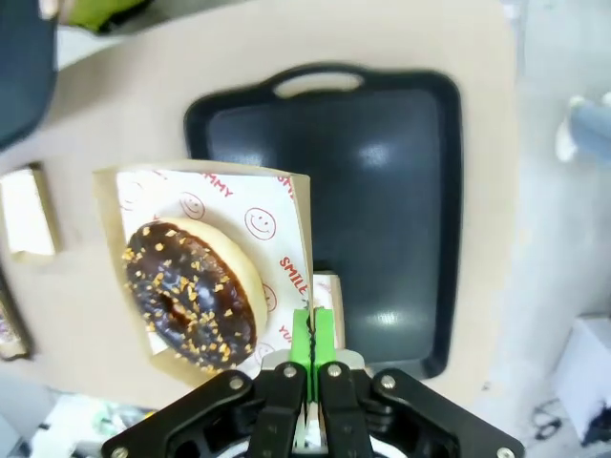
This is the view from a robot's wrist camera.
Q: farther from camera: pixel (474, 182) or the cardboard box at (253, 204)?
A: Pixel (474, 182).
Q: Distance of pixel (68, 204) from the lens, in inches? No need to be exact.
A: 16 in.
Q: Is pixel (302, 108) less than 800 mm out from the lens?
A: Yep.
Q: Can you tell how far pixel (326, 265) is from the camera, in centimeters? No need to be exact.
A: 41 cm.
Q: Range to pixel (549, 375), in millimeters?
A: 1526 mm.
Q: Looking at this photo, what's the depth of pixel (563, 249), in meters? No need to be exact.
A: 1.23 m.
